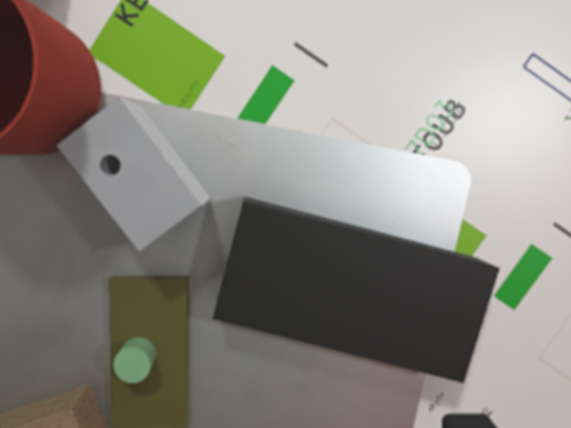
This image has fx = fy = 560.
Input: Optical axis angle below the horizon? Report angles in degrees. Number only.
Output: 83
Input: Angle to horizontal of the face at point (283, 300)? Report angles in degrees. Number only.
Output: 0
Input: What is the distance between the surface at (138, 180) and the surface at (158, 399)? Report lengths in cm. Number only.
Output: 14.3
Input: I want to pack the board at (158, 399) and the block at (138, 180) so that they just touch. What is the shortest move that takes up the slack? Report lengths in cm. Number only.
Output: 2.4
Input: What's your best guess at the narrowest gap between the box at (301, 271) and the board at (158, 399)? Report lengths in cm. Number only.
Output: 1.7
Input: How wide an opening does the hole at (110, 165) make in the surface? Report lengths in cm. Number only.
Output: 1.1
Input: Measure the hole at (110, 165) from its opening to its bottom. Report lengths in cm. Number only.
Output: 1.6
